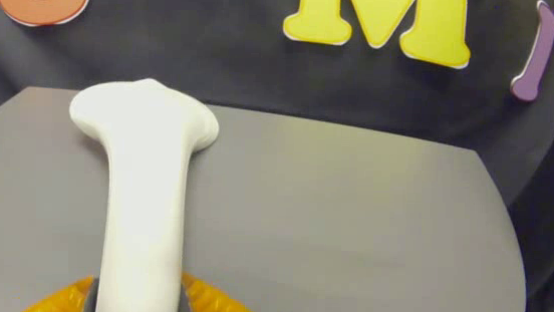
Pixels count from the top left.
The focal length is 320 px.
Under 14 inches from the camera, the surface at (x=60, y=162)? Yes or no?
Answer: yes
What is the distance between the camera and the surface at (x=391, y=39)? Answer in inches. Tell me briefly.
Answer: About 20.1 inches from the camera.
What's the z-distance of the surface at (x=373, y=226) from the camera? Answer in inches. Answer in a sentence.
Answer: The depth is 8.5 inches.
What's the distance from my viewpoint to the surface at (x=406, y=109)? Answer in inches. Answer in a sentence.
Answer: It's roughly 23.6 inches from the lens.
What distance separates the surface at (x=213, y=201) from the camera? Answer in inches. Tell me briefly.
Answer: About 8.1 inches.
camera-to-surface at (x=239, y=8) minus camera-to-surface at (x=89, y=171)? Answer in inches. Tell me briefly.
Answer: 10.9 inches more distance.
